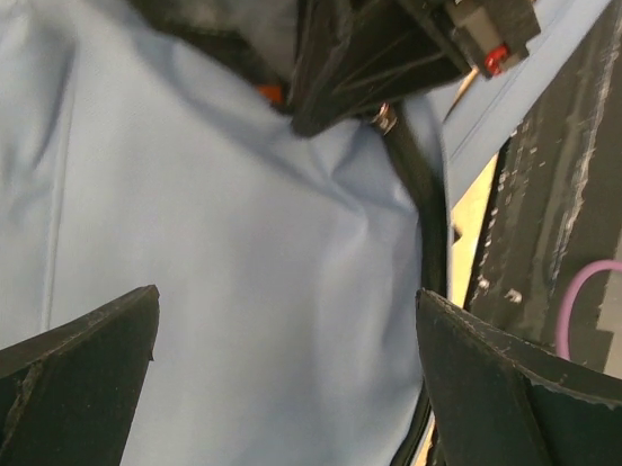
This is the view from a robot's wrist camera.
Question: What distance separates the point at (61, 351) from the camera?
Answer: About 0.090m.

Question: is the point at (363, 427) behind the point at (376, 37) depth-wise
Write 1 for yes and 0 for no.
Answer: 1

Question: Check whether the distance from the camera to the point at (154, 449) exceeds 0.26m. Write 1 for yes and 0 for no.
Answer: 0

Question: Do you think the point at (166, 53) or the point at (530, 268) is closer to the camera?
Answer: It looks like the point at (166, 53) is nearer.

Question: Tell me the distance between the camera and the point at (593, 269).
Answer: Its depth is about 0.337m.

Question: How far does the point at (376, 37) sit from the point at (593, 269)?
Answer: It comes to 0.282m.

